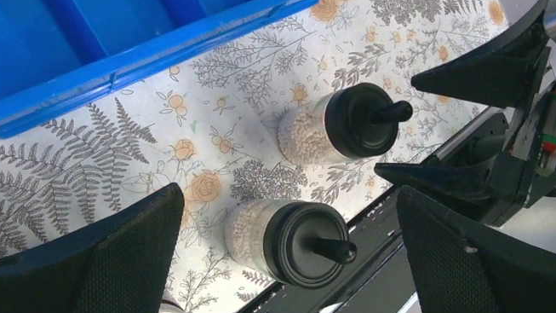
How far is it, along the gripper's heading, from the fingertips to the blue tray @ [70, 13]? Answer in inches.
6.3 inches

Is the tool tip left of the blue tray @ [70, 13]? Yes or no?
no

